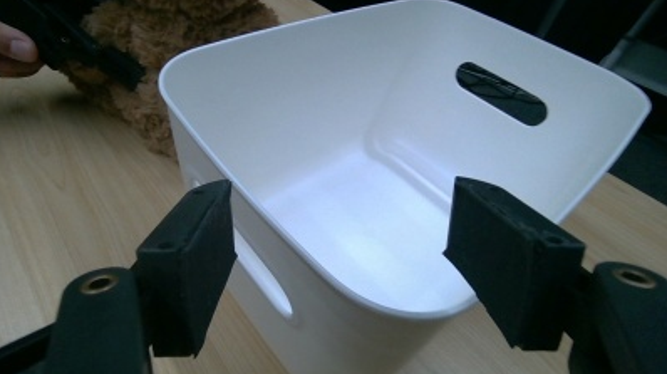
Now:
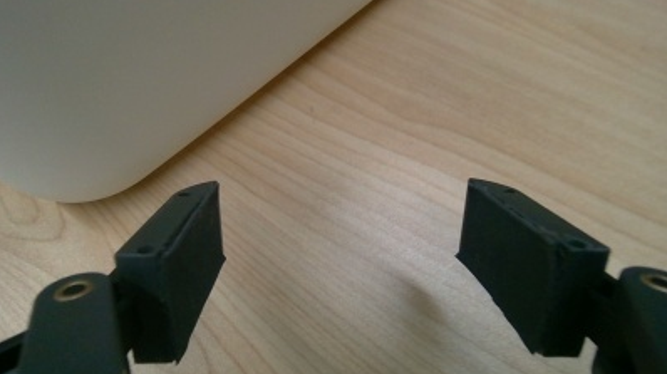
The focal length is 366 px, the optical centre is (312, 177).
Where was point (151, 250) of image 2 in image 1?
on the gripper
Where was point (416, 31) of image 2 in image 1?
[485, 352]
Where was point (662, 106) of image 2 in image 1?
out of view
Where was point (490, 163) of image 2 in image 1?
out of view
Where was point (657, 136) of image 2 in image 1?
out of view
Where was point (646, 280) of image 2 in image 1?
on the gripper
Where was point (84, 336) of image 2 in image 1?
on the gripper
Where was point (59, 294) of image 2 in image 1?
on the gripper
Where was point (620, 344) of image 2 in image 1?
on the gripper
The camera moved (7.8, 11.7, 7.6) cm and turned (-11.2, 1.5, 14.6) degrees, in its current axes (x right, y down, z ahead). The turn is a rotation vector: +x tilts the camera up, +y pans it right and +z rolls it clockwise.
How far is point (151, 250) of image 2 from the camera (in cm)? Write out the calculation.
Match in image 1: it moves with the camera, so can't triangulate
Depth by eye ~ 6.5 cm
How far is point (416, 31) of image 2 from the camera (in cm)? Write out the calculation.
Match in image 1: (485, 352)
Lens distortion: small
Without the rotation = (485, 352) rotated by (11.2, -1.5, -14.6) degrees = (491, 226)
Disparity in y = 226 - 31 = 195 px
Pixels from centre = 226 - 177 = 49 px
Depth = (focal length * move down - pixels from centre * move ahead) / disparity = (366 * 11.7 - 49 * 7.6) / 195 = (4282.2 - 372.4) / 195 = 3909.8 / 195 = 20.1 cm
